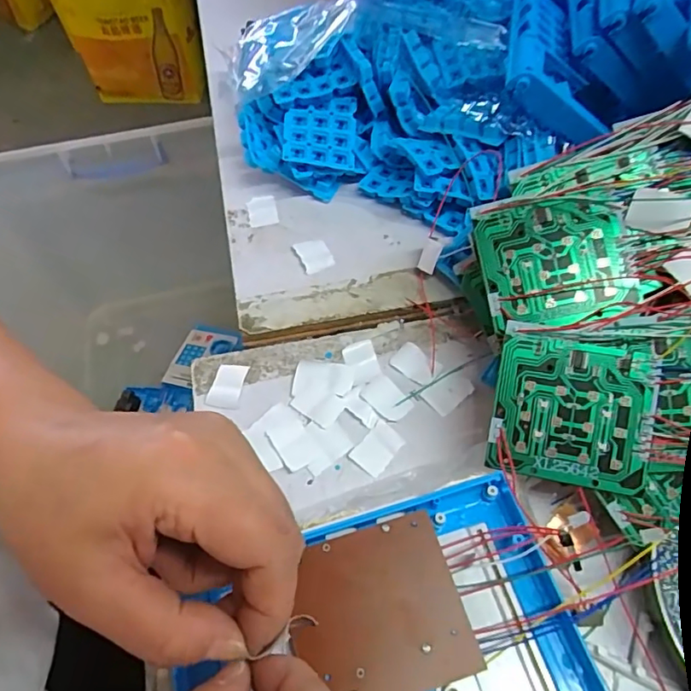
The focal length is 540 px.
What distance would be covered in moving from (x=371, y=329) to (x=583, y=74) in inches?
8.60

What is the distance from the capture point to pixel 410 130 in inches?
15.45

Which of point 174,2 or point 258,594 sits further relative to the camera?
point 174,2

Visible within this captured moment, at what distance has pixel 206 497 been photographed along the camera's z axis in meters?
0.170

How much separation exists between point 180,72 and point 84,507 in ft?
5.210

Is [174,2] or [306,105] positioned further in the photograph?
[174,2]

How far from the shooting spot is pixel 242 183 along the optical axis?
0.413 metres

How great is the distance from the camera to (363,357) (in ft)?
1.116

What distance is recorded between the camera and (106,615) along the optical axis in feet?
0.559

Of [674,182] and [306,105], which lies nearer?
[674,182]

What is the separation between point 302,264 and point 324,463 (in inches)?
5.34

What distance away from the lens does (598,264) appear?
0.278m

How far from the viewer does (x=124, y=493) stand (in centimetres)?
16.7

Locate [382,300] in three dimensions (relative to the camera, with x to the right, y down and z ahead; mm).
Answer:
(24, -29, 346)

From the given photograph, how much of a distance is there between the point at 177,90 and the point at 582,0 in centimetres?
140.5

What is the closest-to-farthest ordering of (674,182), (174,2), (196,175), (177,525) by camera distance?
1. (177,525)
2. (674,182)
3. (196,175)
4. (174,2)

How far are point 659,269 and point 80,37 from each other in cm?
164.3

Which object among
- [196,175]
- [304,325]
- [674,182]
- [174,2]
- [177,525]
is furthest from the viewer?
[174,2]

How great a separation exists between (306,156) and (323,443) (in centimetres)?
19.9

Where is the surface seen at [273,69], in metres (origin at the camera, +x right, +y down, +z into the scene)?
(-0.051, -0.196, 0.383)

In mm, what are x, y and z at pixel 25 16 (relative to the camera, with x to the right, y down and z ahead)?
(-1028, -1055, 1732)

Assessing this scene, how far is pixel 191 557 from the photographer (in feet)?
0.664

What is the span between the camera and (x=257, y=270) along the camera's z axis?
0.363 m
